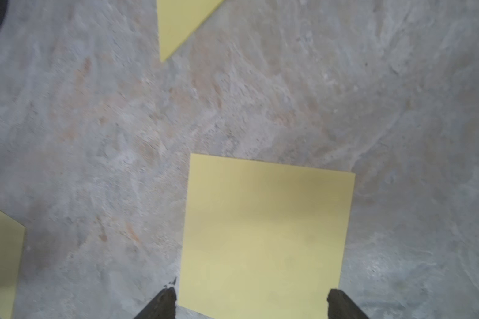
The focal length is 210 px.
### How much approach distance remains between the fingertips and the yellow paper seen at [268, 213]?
Something like 89 mm.

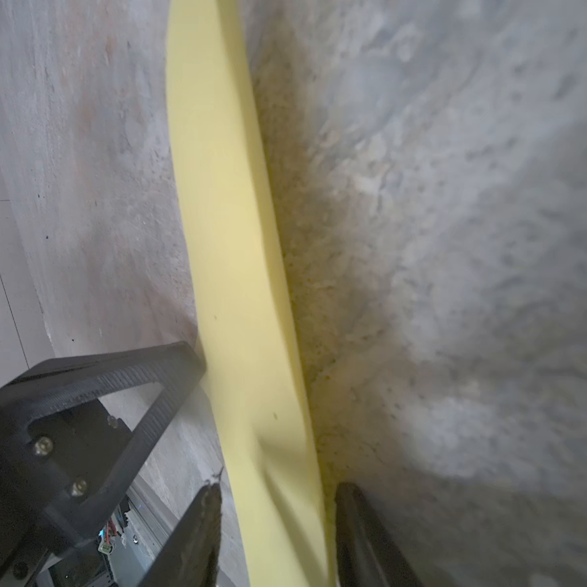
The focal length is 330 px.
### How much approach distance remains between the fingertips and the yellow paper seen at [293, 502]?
Something like 5 mm.

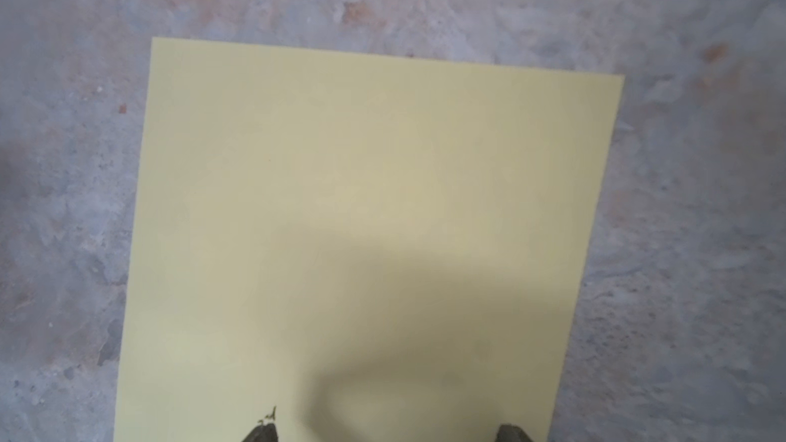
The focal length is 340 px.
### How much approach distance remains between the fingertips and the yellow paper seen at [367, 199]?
Something like 35 mm.

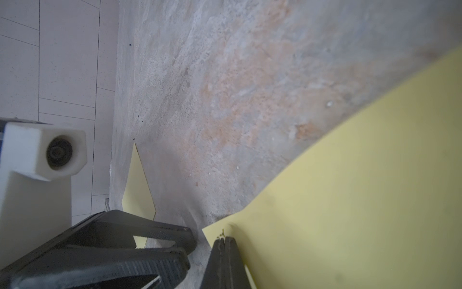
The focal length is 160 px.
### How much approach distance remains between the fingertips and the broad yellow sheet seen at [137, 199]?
Something like 137 mm.

